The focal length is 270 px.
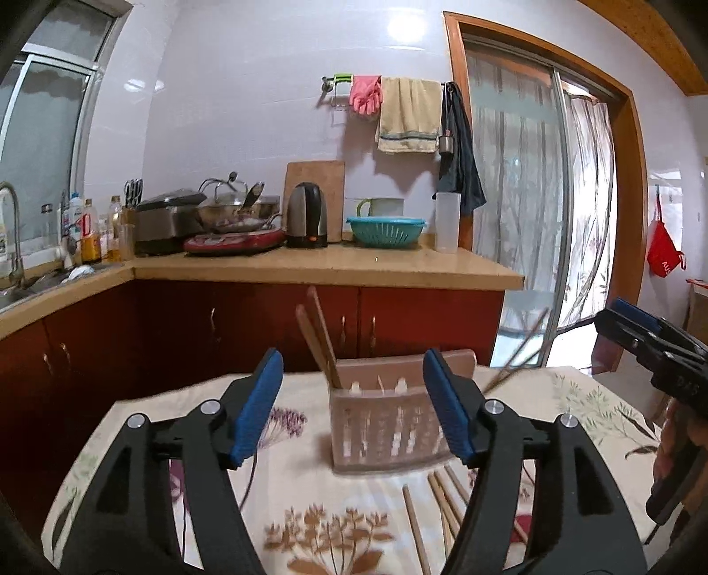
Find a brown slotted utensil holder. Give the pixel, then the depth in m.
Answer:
(385, 425), 0.266 m

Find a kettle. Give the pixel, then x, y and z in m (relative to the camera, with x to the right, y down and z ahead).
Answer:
(308, 215), at (-0.150, -0.234, 0.876)

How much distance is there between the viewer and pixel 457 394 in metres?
0.084

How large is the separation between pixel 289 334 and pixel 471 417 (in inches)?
25.38

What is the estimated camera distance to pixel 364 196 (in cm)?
112.1

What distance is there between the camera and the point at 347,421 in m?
0.261

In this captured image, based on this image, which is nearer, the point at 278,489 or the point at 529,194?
the point at 278,489

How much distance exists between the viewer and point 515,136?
117.5cm

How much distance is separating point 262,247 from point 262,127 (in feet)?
2.233

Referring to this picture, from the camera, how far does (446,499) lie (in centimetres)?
23.9

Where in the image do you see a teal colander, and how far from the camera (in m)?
(385,230), 0.889 m

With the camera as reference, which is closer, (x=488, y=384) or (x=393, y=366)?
(x=393, y=366)

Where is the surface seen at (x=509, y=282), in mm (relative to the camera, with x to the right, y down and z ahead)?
(379, -7, 589)

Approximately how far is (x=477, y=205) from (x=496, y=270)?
1.700 feet

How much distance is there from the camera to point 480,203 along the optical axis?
103.6cm

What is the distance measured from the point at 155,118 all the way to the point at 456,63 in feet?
5.442

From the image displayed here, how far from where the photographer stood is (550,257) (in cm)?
128.9

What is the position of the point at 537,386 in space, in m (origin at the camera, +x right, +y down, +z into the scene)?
(0.383, 0.209, 0.443)

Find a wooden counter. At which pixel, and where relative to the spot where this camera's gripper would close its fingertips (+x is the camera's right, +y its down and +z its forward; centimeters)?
[328, 266], offset (-5.9, -8.1, 50.7)

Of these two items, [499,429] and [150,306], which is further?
[150,306]

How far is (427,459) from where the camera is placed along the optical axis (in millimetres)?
296

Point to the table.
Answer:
(108, 435)
